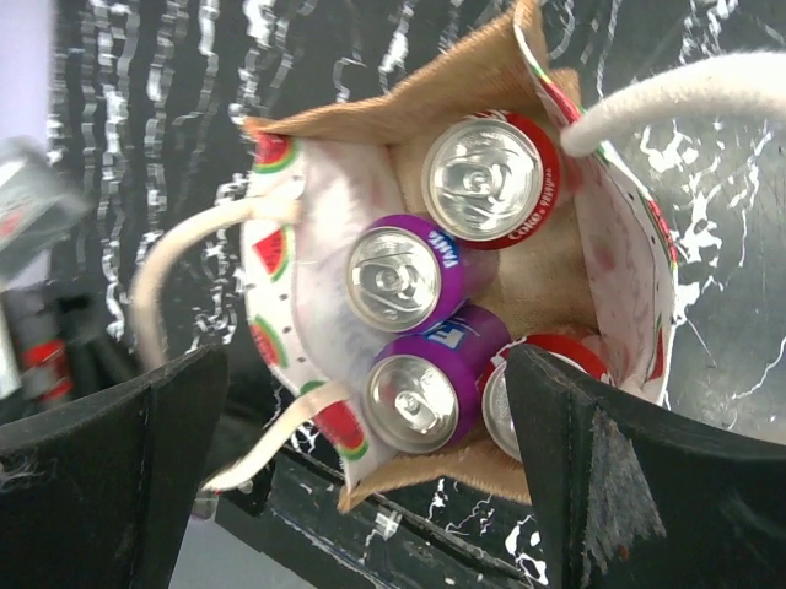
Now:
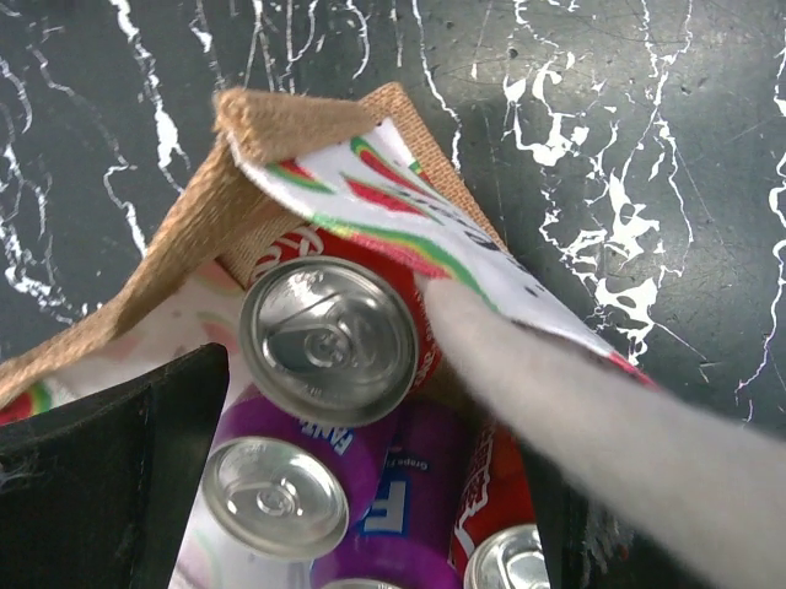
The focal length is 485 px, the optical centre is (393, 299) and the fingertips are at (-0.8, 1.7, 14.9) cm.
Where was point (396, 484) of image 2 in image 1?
[456, 331]
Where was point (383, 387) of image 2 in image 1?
[502, 221]
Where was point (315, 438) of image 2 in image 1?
[436, 249]
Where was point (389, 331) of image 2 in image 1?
[524, 186]
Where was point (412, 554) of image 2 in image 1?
[455, 363]
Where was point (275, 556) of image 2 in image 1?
[368, 321]
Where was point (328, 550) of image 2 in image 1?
[406, 329]
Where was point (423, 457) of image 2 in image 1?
[477, 330]
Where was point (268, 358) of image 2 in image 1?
[437, 180]
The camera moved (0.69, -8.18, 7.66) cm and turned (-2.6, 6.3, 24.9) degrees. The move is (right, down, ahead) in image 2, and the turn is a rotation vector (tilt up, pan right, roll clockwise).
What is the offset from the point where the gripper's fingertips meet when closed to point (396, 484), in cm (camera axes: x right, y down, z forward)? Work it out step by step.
Match in image 1: (456, 331)
Lens distortion: small
With the camera's turn undone = (456, 331) rotated by (2.6, -6.3, -24.9) degrees = (407, 292)
Parallax in y = 292 - 484 = -192 px
Pixels from centre = 292 - 299 = -7 px
Depth = (focal length * move down - pixels from centre * move ahead) / parallax = (485 * (-8.18) - (-7) * 7.66) / (-192) = (-3967.3 - (-53.62)) / (-192) = -3913.68 / (-192) = 20.4 cm
Right of the camera = (x - centre x) * depth / focal length = (396 - 393) * 20.4 / 485 = 0.1 cm
Down from the camera = (y - centre y) * depth / focal length = (484 - 299) * 20.4 / 485 = 7.8 cm
Offset = (right, down, depth) - fingertips = (0.1, 7.8, 20.4) - (-0.8, 1.7, 14.9) = (0.9, 6.1, 5.5) cm
Would closing now pinch that exact spot? no
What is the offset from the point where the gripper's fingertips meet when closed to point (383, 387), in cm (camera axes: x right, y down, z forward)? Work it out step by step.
Match in image 1: (502, 221)
Lens distortion: small
With the camera's turn undone = (502, 221) rotated by (2.6, -6.3, -24.9) degrees = (402, 173)
Parallax in y = 173 - 387 = -214 px
Pixels from centre = 173 - 299 = -126 px
Depth = (focal length * move down - pixels from centre * move ahead) / parallax = (485 * (-8.18) - (-126) * 7.66) / (-214) = (-3967.3 - (-965.16)) / (-214) = -3002.14 / (-214) = 14.0 cm
Right of the camera = (x - centre x) * depth / focal length = (383 - 393) * 14.0 / 485 = -0.3 cm
Down from the camera = (y - centre y) * depth / focal length = (387 - 299) * 14.0 / 485 = 2.5 cm
Offset = (right, down, depth) - fingertips = (-0.3, 2.5, 14.0) - (-0.8, 1.7, 14.9) = (0.5, 0.8, -0.9) cm
Would closing now pinch that exact spot? yes
